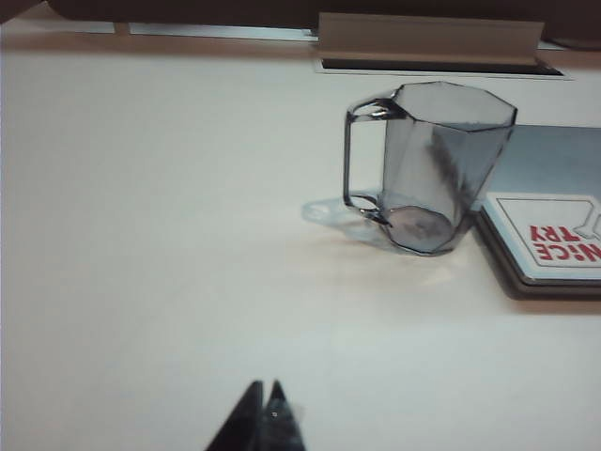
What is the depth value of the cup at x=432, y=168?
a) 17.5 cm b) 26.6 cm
b
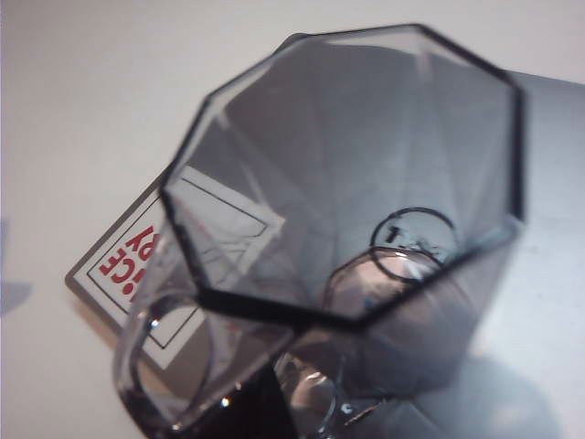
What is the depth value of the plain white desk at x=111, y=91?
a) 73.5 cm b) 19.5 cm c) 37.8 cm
c
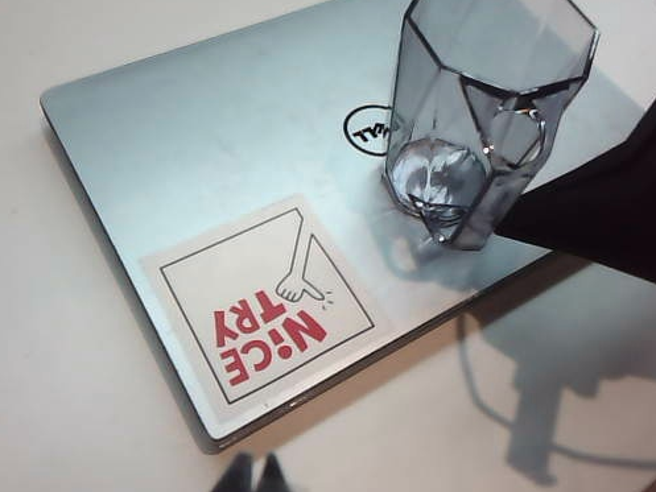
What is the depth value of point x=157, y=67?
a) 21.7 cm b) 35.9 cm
b
